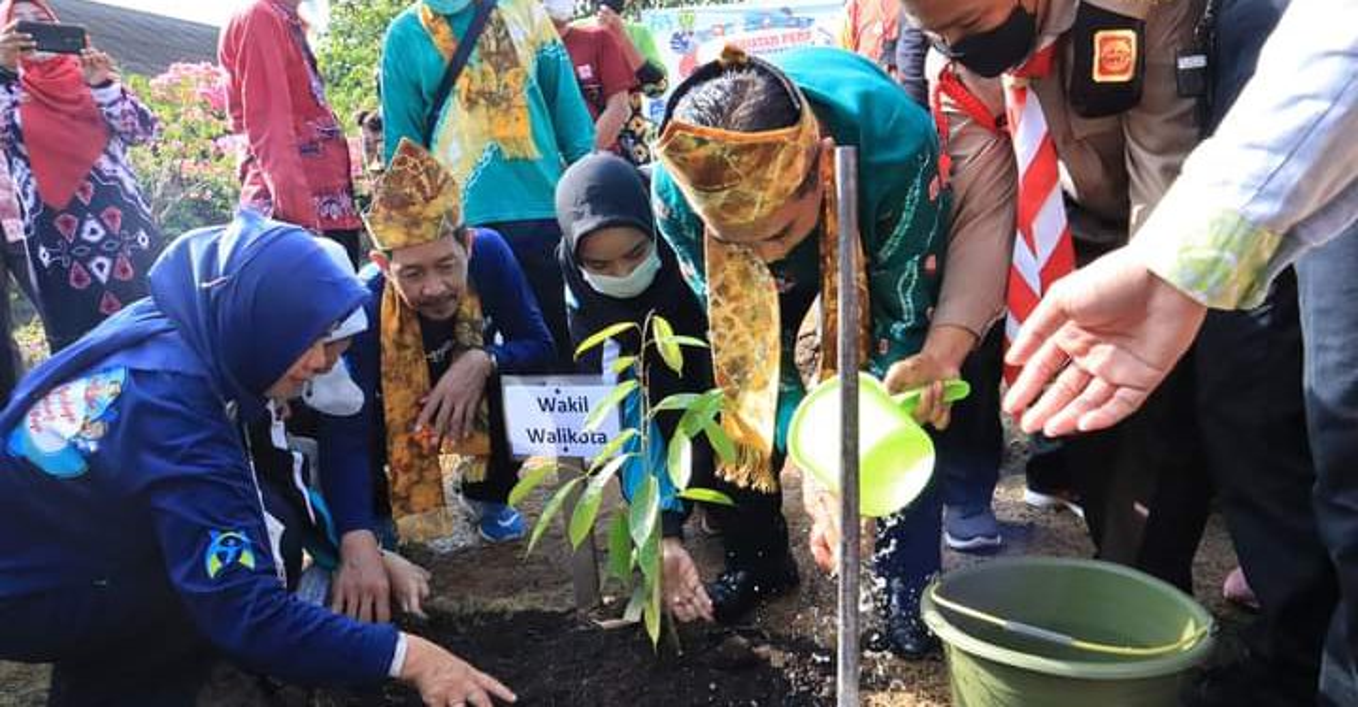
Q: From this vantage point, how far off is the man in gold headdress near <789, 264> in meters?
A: 1.89
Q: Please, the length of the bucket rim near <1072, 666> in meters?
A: 0.34
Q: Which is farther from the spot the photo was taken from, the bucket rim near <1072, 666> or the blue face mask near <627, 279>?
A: blue face mask
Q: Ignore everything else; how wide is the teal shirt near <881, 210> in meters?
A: 0.56
